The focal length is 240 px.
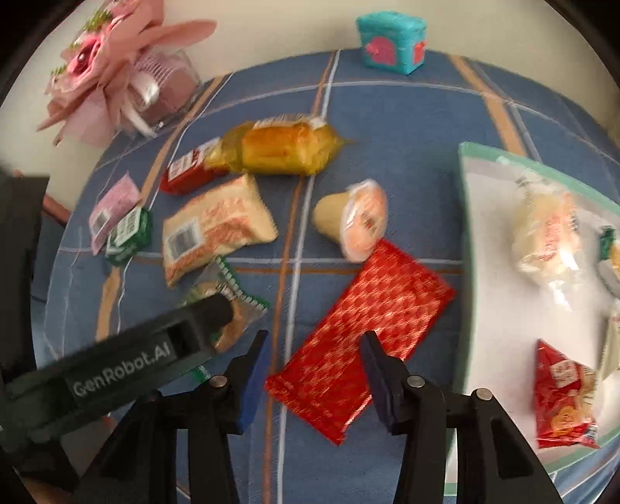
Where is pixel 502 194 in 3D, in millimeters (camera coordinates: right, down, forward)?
(156, -64, 143)

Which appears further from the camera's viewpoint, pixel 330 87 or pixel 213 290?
pixel 330 87

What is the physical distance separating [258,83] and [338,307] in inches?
13.90

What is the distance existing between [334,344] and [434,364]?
0.064 metres

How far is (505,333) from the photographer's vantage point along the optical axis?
0.116m

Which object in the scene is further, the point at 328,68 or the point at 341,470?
the point at 328,68

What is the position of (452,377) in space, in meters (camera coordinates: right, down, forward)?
(0.085, 0.065, 0.117)

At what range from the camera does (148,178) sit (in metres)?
0.243

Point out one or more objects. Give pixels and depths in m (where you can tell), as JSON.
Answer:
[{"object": "red patterned packet", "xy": [358, 331]}, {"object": "red chip bag", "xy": [562, 396]}, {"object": "jelly cup", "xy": [355, 219], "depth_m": 0.128}, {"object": "flower bouquet", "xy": [116, 81]}, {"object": "teal box", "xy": [391, 41]}]

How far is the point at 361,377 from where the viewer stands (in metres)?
0.119

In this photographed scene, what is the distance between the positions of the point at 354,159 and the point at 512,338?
184 mm

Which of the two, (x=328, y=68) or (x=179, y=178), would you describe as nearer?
(x=179, y=178)

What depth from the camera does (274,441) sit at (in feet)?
0.406

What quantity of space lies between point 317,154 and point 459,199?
11.3 cm

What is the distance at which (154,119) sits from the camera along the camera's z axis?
0.292m

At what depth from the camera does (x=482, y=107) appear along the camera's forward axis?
0.182 meters

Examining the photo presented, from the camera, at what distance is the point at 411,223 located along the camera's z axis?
156mm

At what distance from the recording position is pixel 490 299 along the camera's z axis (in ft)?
0.411
